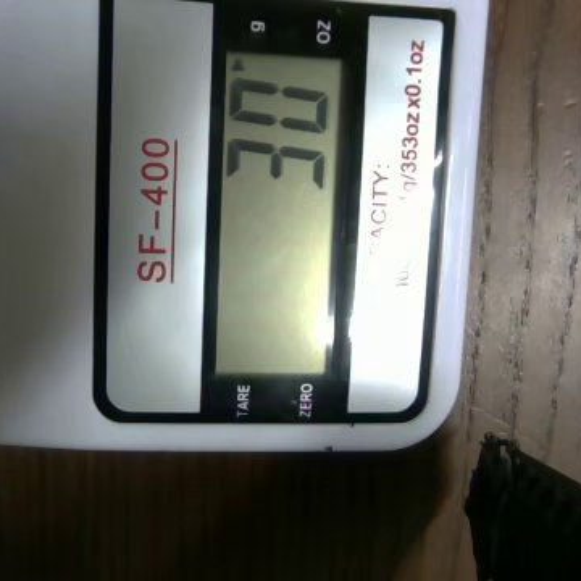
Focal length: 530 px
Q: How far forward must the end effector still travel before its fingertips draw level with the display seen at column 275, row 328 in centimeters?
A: Looks like 0.5 cm.
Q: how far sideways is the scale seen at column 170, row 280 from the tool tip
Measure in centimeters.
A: Looks like 0.9 cm left.
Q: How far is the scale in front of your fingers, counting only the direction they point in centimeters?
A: Around 0.7 cm forward.
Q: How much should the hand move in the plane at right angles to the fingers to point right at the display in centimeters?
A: Approximately 0.9 cm right and 2.8 cm up.
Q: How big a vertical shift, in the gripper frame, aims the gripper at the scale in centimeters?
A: Looks like 3.6 cm up.
